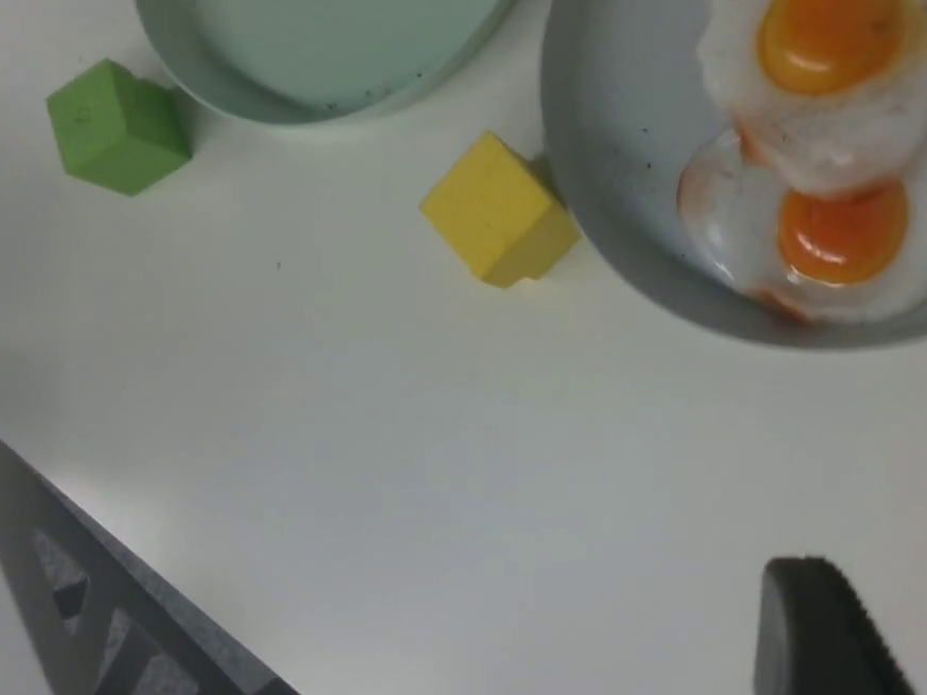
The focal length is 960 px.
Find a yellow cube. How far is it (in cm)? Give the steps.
Pixel: (498, 215)
Opposite edges: (454, 165), (545, 271)
Size in pixels = √((545 − 454)² + (271 − 165)²) = 140 px
True size ≈ 4.8 cm
Depth = focal length × true size ÷ size in pixels = 960 × 4.8 ÷ 140 = 32.9 cm
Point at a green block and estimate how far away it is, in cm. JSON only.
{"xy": [112, 109], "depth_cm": 37.6}
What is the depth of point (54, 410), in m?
0.427
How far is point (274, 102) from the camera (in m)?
0.385
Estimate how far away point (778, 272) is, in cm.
30.1
